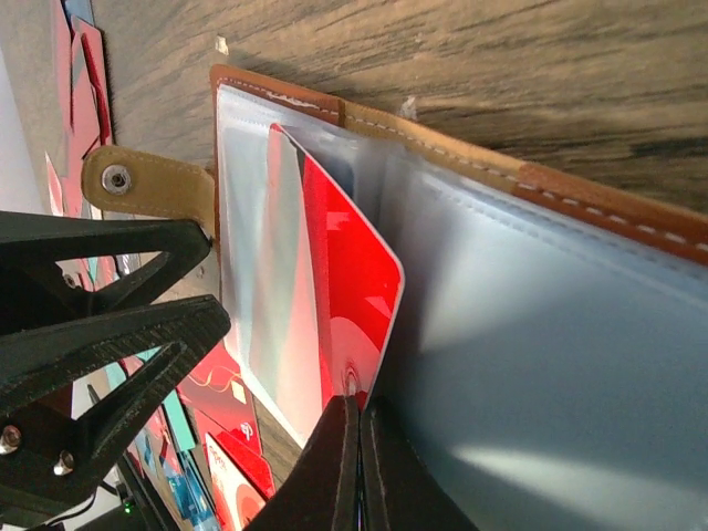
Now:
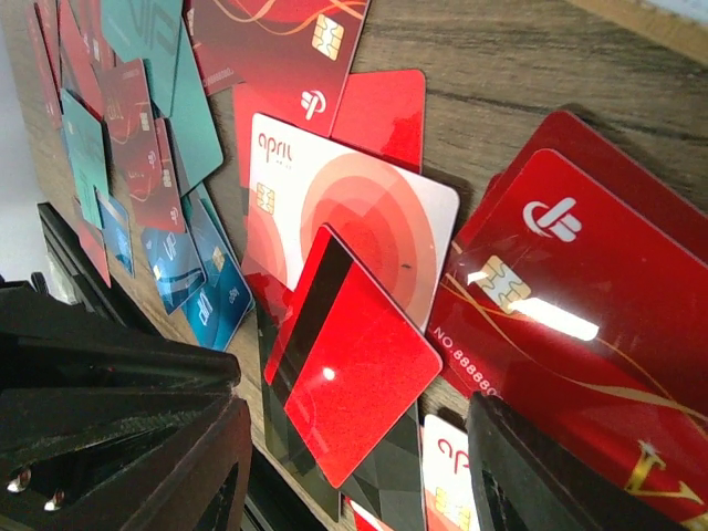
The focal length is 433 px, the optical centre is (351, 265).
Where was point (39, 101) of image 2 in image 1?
hidden
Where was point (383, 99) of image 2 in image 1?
[256, 464]
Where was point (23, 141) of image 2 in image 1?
hidden
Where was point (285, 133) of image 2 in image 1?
[221, 453]
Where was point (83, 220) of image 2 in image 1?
hidden
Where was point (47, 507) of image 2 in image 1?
out of view
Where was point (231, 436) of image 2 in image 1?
on the gripper
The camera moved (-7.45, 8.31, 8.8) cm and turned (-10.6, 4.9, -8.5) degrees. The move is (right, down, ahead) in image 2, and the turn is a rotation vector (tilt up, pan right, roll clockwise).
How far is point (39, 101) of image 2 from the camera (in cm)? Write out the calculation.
Same point in image 1: hidden, so can't triangulate
Estimated depth ≈ 40.5 cm
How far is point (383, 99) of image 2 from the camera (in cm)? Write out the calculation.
Same point in image 1: (256, 464)
Lens distortion: small
Corrected for the turn = (256, 464) rotated by (10.6, -4.9, 8.5) degrees = (202, 360)
Disparity in y = 360 − 99 = 261 px
Pixels from centre = 360 − 265 = 95 px
Depth = (focal length × move down − pixels from centre × move ahead) ÷ disparity = (433 × 8.31 − 95 × 8.8) ÷ 261 = (3598.23 − 836) ÷ 261 = 2762.23 ÷ 261 = 10.6 cm
